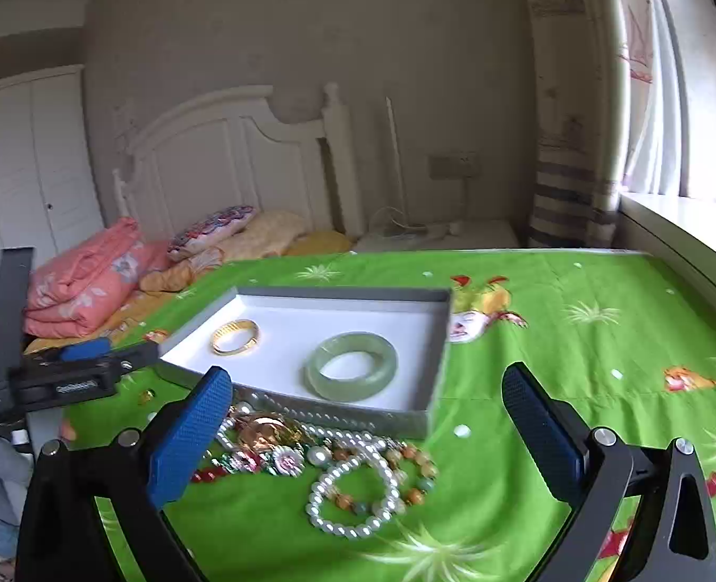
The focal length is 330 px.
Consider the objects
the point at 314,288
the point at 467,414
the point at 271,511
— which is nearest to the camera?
the point at 271,511

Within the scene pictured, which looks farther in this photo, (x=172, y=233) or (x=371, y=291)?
(x=172, y=233)

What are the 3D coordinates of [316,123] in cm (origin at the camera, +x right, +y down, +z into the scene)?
(-15.5, -60.3, 106.0)

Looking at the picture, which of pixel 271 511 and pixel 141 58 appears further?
pixel 141 58

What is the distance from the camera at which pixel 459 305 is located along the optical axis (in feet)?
1.15

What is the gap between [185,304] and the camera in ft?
1.57

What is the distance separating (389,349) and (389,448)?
9.2 centimetres

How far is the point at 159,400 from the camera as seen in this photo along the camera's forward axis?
277 millimetres

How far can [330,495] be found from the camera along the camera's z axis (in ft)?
0.57

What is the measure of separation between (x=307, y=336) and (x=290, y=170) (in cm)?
99.5

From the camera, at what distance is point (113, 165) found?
5.059 feet

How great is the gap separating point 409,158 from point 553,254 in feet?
2.50

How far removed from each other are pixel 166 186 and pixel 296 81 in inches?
34.73

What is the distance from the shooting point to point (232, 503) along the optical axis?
175 mm

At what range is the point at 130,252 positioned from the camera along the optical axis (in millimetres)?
1073

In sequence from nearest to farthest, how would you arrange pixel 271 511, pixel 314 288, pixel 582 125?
1. pixel 271 511
2. pixel 314 288
3. pixel 582 125

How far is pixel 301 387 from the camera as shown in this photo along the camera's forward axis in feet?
0.90

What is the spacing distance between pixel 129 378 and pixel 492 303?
43.6cm

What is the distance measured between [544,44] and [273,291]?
2.825ft

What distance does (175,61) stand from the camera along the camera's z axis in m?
1.12

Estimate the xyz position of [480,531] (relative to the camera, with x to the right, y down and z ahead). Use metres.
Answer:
(0.066, 0.135, 0.135)

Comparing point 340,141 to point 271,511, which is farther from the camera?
point 340,141

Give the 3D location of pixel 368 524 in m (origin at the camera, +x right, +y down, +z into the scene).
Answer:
(0.005, 0.132, 0.149)
